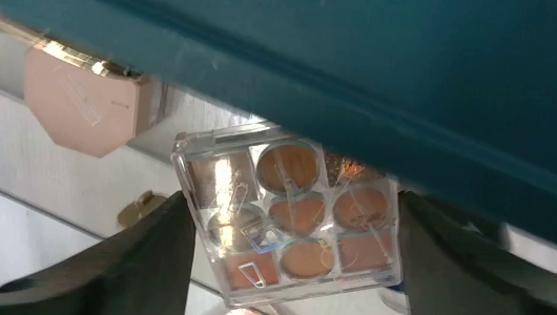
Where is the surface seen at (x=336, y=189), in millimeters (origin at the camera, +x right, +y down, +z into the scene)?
(18, 10, 138)

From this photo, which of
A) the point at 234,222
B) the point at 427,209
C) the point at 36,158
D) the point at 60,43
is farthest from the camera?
the point at 36,158

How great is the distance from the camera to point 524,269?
0.268 ft

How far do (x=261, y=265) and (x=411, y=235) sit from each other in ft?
0.16

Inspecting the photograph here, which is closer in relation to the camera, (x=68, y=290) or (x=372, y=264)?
(x=68, y=290)

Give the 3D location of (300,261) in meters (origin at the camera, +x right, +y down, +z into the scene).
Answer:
(0.007, 0.034, 0.148)

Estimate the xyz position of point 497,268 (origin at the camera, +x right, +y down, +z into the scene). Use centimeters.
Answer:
(4.1, 2.0, 8.2)

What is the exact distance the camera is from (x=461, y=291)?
0.09 meters

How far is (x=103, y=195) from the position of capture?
28.7 centimetres

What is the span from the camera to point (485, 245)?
0.10 metres

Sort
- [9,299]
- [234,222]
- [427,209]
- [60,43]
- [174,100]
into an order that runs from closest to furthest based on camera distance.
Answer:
[9,299], [427,209], [234,222], [60,43], [174,100]

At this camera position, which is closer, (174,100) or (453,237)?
(453,237)

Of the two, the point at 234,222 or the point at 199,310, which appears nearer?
the point at 234,222

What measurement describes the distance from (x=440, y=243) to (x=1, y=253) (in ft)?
1.06

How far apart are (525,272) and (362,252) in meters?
0.07

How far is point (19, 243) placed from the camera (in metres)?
0.32

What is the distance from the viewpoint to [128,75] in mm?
219

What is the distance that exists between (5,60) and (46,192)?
0.08 metres

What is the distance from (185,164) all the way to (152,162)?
0.459 feet

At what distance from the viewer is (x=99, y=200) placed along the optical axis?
11.37 inches

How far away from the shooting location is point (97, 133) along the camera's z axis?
0.758 feet

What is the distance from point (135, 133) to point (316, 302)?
14.5 cm

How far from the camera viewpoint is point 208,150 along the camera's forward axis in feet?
0.44
